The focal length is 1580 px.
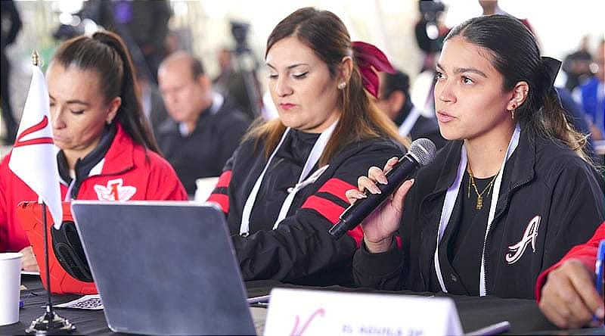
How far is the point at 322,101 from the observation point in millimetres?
4400

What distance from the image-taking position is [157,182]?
466cm

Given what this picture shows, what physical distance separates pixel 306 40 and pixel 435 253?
97cm

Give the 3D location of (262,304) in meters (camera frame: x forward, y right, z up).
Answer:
(3.00, -0.08, -0.26)

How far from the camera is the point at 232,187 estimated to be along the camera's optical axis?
4615 millimetres

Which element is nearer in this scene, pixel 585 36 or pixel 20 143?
pixel 20 143

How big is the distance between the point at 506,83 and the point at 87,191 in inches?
57.3

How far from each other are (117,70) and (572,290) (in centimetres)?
246

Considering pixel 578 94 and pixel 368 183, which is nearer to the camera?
pixel 368 183

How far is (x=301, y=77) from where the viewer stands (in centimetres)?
437

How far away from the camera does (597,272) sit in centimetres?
251

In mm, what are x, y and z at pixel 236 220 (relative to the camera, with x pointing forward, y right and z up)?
(4481, -188, -149)

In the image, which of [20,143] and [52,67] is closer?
[20,143]

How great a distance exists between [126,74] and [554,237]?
1.85 meters

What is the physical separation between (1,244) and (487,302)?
1957 mm

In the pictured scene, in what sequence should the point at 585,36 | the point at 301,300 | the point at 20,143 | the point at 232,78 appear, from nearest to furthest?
the point at 301,300
the point at 20,143
the point at 232,78
the point at 585,36

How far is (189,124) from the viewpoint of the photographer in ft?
32.5

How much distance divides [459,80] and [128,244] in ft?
4.34

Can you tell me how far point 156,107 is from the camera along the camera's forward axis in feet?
38.1

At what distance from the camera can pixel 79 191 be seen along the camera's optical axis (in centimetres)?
455

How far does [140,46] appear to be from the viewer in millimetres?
13345

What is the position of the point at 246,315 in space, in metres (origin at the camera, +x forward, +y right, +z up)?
(2.34, -0.08, -0.22)

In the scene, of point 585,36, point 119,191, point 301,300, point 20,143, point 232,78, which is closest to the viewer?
point 301,300
